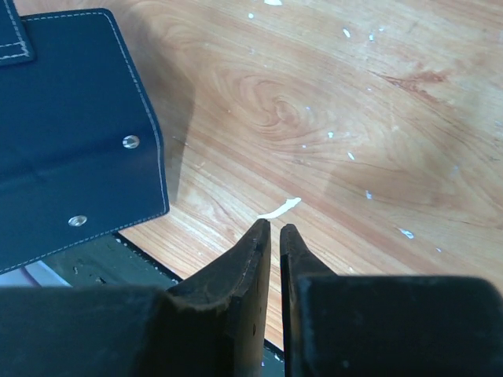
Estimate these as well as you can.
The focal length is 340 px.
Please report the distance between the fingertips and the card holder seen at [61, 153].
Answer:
approx. 101mm
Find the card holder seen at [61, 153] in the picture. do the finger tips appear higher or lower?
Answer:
lower
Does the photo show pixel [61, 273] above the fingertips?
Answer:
no
